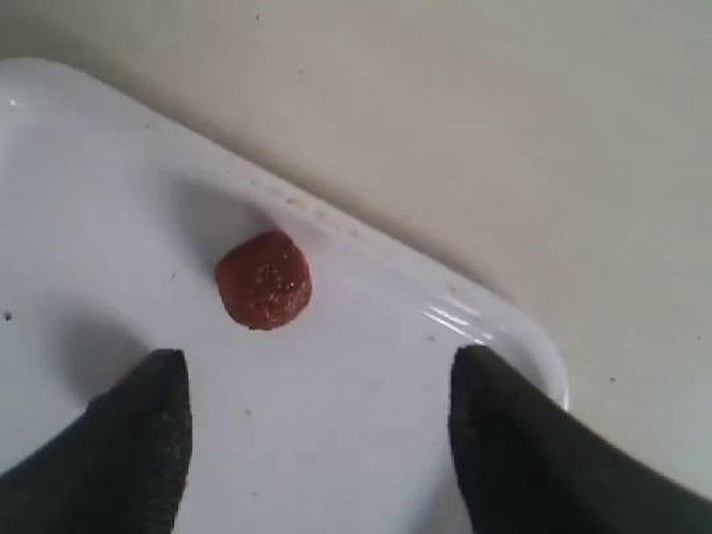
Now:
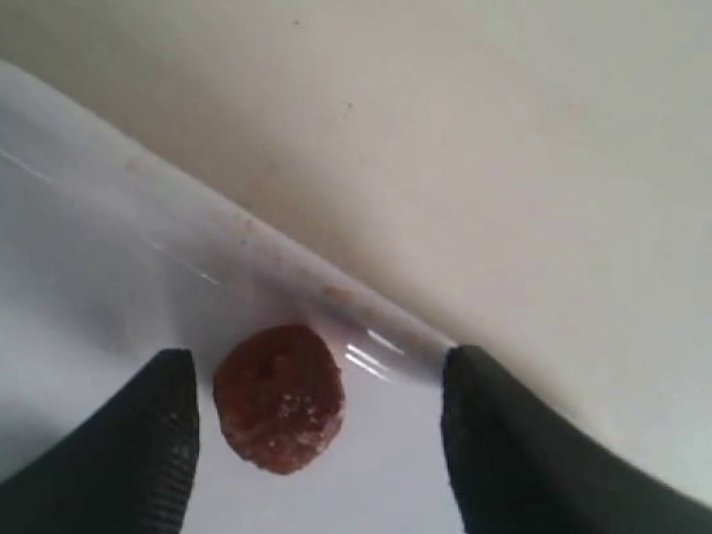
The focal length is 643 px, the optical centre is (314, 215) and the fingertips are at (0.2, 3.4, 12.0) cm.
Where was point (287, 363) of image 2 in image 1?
[268, 257]
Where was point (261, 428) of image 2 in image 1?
[251, 301]
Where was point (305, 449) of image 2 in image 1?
[284, 311]
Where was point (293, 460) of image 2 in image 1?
[276, 319]
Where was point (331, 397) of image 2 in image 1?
[301, 276]
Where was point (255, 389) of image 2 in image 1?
[246, 276]
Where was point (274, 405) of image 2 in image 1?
[260, 285]
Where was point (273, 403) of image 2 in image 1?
[260, 284]
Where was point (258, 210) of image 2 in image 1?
[237, 148]
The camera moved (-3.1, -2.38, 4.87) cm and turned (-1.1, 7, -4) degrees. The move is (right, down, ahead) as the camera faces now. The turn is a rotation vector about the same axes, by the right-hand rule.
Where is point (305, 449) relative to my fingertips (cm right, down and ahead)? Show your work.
Same point in image 1: (284, 311)
Lens distortion: small
Without the rotation = (284, 311) rotated by (1.1, -7, 4) degrees = (198, 295)
Parallax in y = 295 - 449 = -154 px
Pixels from centre = 295 - 215 = 80 px
Depth = (focal length × move down - pixels from centre × move ahead) / parallax = (643 × (-2.38) - 80 × 4.87) / (-154) = (-1530.34 - 389.6) / (-154) = -1919.94 / (-154) = 12.5 cm
Right of the camera = (x - centre x) × depth / focal length = (305 - 314) × 12.5 / 643 = -0.2 cm
Down from the camera = (y - centre y) × depth / focal length = (449 - 215) × 12.5 / 643 = 4.5 cm
Offset = (right, down, depth) - fingertips = (-0.2, 4.5, 12.5) - (0.2, 3.4, 12.0) = (-0.4, 1.1, 0.5) cm
Between the fingers? maybe
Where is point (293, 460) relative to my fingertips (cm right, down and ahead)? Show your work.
Same point in image 1: (276, 319)
Lens distortion: small
Without the rotation = (276, 319) rotated by (1.1, -7, 4) degrees = (190, 302)
Parallax in y = 302 - 460 = -158 px
Pixels from centre = 302 - 215 = 87 px
Depth = (focal length × move down - pixels from centre × move ahead) / parallax = (643 × (-2.38) - 87 × 4.87) / (-158) = (-1530.34 - 423.69) / (-158) = -1954.03 / (-158) = 12.4 cm
Right of the camera = (x - centre x) × depth / focal length = (293 - 314) × 12.4 / 643 = -0.4 cm
Down from the camera = (y - centre y) × depth / focal length = (460 - 215) × 12.4 / 643 = 4.7 cm
Offset = (right, down, depth) - fingertips = (-0.4, 4.7, 12.4) - (0.2, 3.4, 12.0) = (-0.6, 1.3, 0.4) cm
Between the fingers? maybe
